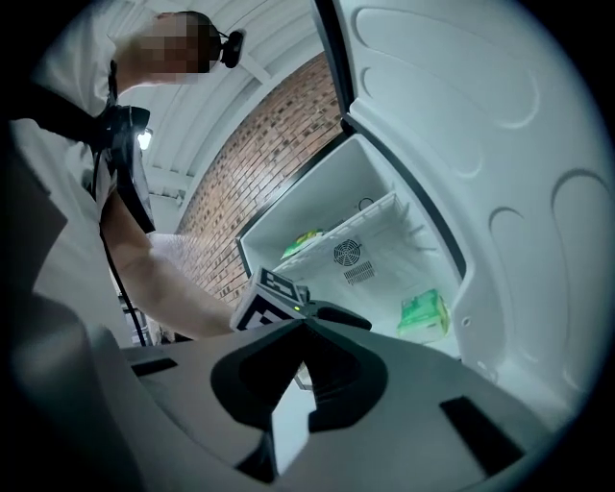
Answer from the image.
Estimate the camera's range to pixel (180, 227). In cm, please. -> Approx. 161.3 centimeters
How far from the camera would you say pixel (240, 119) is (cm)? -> Approx. 99.4 centimeters
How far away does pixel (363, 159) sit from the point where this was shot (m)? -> Approx. 0.262 meters
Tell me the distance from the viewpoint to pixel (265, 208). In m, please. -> Approx. 0.328 meters
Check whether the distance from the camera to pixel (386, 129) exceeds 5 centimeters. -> Yes
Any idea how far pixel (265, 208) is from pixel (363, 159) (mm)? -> Approx. 240 millimeters
